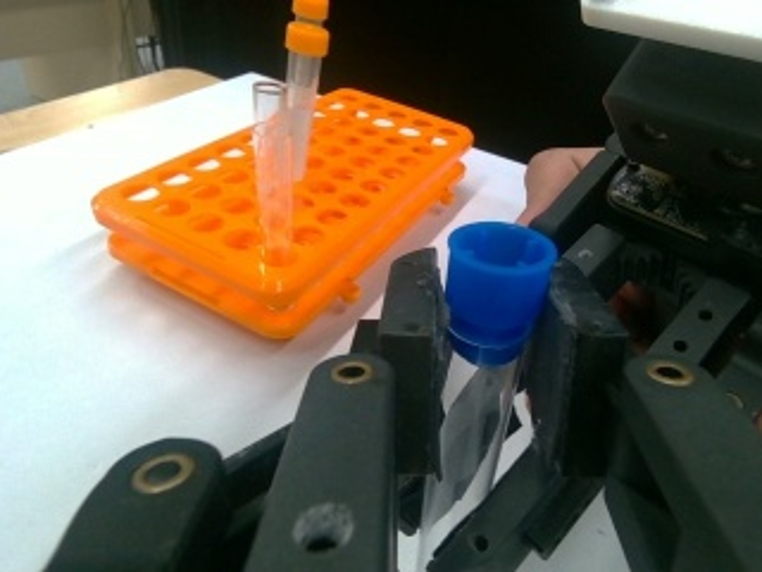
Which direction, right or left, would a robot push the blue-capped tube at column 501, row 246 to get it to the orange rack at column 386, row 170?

left

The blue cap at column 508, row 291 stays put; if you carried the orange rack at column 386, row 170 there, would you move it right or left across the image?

right

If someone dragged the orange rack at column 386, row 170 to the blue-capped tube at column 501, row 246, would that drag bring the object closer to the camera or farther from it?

closer

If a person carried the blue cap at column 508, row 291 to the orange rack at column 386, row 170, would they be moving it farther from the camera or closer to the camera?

farther

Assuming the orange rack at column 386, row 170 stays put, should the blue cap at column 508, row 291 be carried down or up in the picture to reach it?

up

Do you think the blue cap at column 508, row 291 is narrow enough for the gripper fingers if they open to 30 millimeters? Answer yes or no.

yes

